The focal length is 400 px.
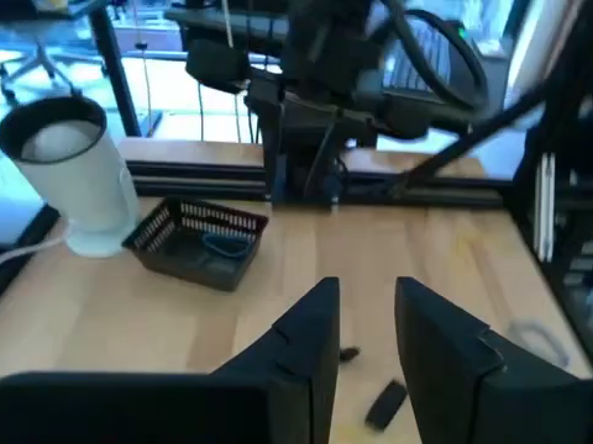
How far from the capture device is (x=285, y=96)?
316 mm

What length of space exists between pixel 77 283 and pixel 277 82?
39.4 centimetres

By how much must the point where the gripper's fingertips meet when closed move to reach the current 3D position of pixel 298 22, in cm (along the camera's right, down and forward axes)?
(-1.7, -16.6, 18.6)

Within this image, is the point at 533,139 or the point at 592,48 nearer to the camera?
the point at 592,48

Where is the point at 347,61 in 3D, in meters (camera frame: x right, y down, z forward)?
(0.037, -0.115, 0.284)

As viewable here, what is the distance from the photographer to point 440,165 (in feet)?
1.992

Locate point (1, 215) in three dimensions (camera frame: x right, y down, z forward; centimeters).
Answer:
(-123.4, -2.8, 177.2)

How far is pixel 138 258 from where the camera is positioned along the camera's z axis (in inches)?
20.49

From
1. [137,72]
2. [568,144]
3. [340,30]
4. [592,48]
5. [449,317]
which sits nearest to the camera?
[449,317]

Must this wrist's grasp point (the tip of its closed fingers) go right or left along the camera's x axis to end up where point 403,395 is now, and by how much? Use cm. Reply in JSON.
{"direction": "right", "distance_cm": 9.4}

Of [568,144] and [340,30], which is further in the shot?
[568,144]

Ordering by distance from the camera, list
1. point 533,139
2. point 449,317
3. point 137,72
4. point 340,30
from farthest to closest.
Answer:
point 137,72, point 533,139, point 340,30, point 449,317

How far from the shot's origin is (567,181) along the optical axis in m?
0.678

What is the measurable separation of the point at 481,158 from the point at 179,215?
0.570 m

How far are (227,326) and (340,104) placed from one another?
304mm

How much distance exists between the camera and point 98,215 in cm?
53.0

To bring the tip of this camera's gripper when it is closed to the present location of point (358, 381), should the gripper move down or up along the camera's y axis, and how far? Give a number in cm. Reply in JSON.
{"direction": "down", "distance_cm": 15.6}

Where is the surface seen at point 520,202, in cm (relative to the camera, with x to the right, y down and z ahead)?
(37.2, -3.2, 63.3)

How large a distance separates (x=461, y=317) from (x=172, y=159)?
0.721 m

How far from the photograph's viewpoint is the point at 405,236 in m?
0.606

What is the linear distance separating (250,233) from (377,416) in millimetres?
291

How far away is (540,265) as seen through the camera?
564mm

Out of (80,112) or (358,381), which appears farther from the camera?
(80,112)

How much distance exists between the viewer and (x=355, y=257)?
57.3cm

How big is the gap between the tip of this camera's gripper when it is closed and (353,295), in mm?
424

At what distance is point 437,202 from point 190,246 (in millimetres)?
399

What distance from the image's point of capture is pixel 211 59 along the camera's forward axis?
30.6 centimetres
